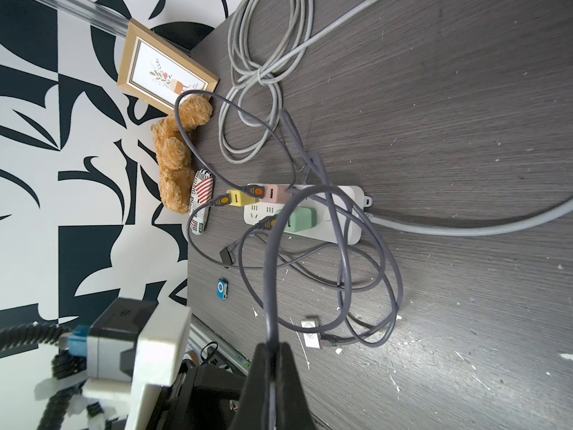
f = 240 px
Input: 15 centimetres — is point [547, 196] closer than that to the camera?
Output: Nope.
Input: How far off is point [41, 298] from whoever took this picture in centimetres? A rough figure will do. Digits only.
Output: 52
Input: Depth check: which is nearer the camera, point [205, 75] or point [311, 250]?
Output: point [311, 250]
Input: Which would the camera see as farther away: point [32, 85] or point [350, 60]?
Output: point [32, 85]
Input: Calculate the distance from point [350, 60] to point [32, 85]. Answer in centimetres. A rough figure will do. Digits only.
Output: 66
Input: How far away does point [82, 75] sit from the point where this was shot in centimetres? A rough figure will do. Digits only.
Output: 55
